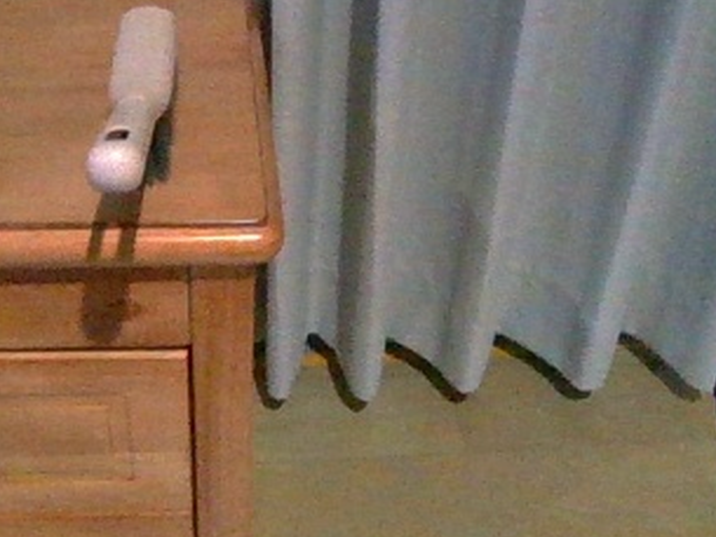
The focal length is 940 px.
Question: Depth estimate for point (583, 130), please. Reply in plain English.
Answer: Roughly 99.4 cm.

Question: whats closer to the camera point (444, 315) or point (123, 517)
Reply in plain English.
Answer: Point (123, 517), I think.

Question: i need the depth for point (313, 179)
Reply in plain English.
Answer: Roughly 90.7 cm from the viewpoint.

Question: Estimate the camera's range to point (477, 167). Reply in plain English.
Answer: It's 95.7 cm away.

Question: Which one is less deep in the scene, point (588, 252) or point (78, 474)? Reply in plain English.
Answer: That's point (78, 474).

